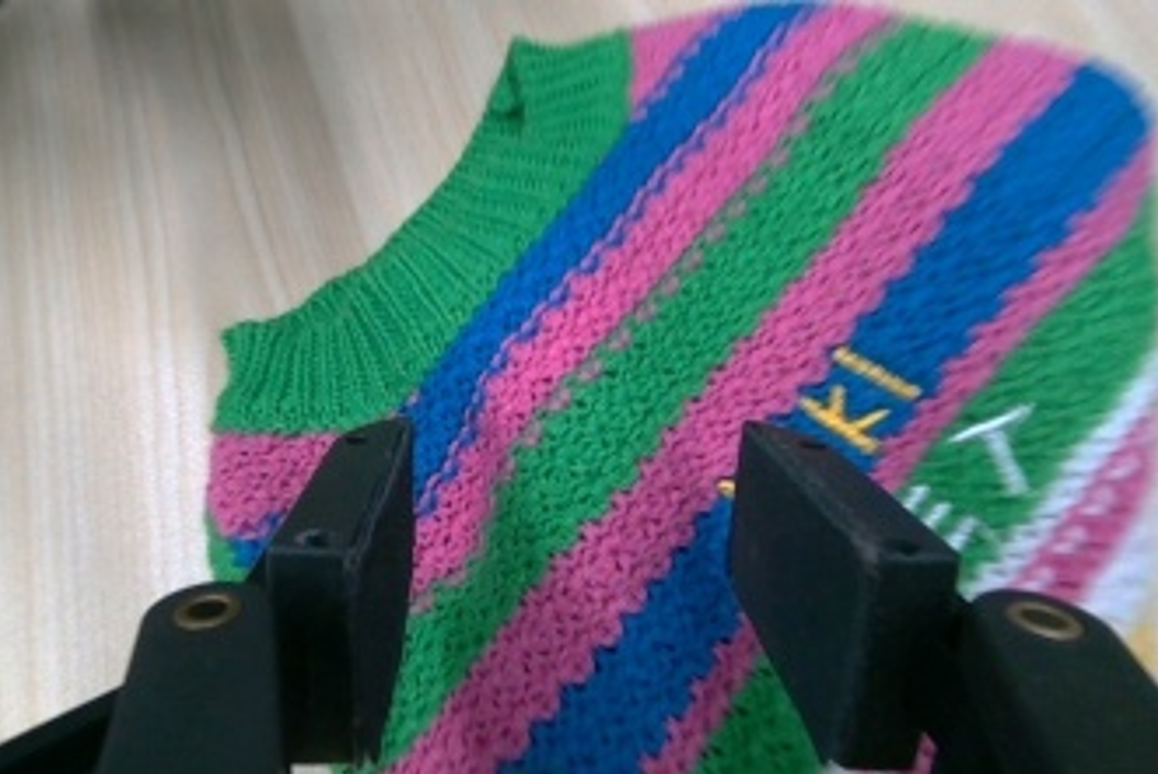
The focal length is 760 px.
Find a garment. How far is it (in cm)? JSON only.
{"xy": [785, 215], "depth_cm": 13.2}
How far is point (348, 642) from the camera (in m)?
0.07
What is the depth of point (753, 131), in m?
0.14
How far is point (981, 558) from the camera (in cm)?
9.4
